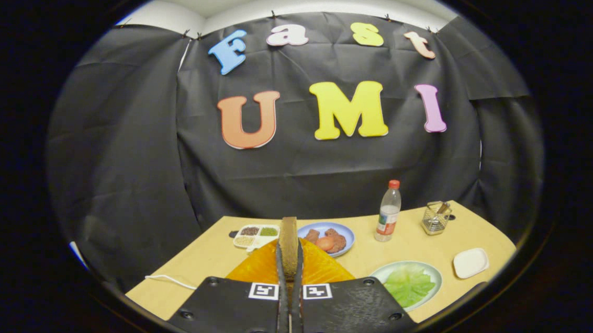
nearest pick (the worktop at pixel (208, 259), the surface at (211, 136)) = worktop at pixel (208, 259)
camera depth of the surface at (250, 194) (centimetres) = 79.1
camera range to the surface at (342, 259) (centimetres) = 41.1
camera-to-surface at (305, 200) distance (centimetres) = 79.3
measured depth of the surface at (266, 230) (centimetres) = 57.9
